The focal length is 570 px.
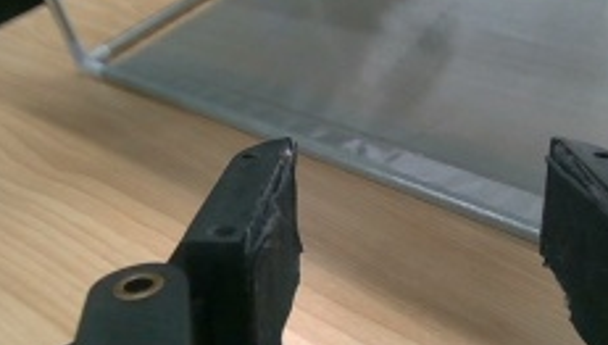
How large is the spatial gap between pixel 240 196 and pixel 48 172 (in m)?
0.329

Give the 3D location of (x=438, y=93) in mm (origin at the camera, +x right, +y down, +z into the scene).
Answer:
(83, -49, 345)

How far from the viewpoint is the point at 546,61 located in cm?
34.5

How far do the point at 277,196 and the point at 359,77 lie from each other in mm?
301

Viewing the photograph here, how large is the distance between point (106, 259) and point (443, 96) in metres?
0.209

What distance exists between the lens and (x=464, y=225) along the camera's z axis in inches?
10.65

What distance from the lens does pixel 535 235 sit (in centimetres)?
25.1

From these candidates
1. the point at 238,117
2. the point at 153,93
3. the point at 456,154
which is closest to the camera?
the point at 456,154

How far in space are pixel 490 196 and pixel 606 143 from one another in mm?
73

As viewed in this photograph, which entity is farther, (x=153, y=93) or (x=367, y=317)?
(x=153, y=93)

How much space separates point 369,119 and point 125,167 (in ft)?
0.498

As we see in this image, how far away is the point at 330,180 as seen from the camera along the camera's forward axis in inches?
12.36

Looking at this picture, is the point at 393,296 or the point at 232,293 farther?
the point at 393,296

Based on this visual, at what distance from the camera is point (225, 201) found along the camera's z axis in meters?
0.082

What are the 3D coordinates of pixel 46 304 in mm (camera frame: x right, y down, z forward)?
(-123, 63, 296)

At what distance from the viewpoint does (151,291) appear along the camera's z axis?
2.75 inches

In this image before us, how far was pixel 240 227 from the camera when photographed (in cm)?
7.4

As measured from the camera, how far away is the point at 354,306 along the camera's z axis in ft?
0.828

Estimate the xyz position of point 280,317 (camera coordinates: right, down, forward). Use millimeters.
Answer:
(-3, 21, 85)

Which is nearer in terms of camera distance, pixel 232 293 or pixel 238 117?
pixel 232 293

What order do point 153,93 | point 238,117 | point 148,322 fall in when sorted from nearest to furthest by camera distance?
point 148,322 → point 238,117 → point 153,93

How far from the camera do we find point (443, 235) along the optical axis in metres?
0.268

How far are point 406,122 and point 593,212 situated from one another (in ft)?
0.845
